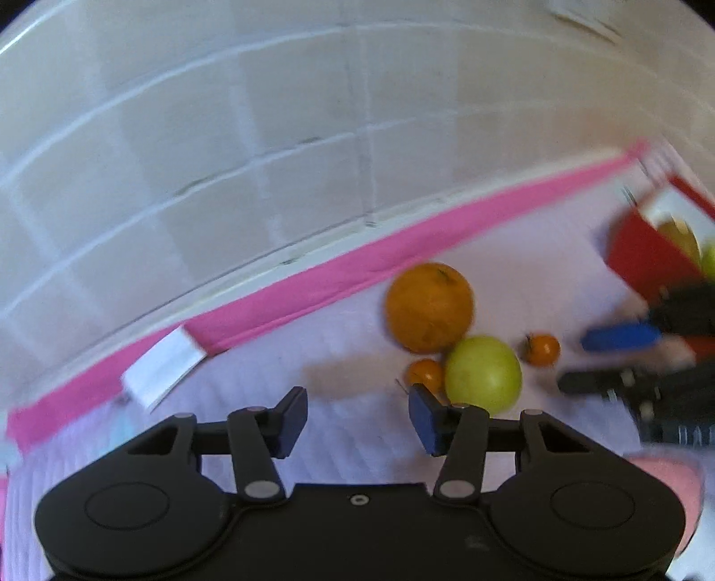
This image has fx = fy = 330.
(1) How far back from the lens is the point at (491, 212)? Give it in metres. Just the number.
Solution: 0.28
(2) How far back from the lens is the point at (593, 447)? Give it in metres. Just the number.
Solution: 0.07
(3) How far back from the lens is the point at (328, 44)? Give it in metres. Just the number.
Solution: 0.15
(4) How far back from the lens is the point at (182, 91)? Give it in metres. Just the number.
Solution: 0.13
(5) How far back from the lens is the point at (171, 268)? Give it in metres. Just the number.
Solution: 0.21
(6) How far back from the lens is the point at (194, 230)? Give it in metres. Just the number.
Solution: 0.20
